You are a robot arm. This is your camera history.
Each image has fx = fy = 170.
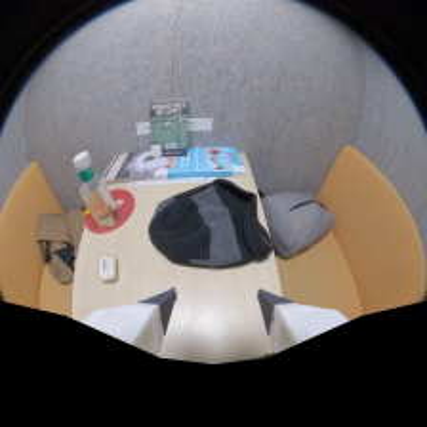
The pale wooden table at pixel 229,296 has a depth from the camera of twenty-nine centimetres.
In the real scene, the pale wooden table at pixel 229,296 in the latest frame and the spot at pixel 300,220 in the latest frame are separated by forty-six centimetres, point to point.
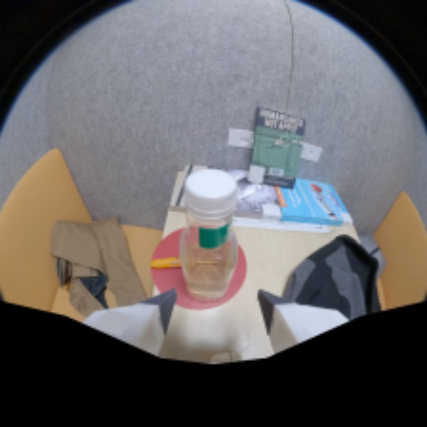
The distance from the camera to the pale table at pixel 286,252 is thirty-two centimetres.
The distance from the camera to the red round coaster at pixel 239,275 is twenty-eight centimetres.
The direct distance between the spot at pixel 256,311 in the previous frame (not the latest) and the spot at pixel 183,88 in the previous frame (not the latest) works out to sixty-seven centimetres.
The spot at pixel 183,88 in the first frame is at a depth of forty-five centimetres.
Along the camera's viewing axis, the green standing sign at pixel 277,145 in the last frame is thirty-nine centimetres out.
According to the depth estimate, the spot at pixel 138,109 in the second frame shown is thirty-seven centimetres from the camera.
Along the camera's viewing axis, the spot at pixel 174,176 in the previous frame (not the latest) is fifty-one centimetres out.
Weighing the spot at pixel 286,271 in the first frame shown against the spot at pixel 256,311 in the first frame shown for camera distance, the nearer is the spot at pixel 256,311 in the first frame shown.
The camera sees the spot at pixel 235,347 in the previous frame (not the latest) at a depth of twenty-two centimetres.
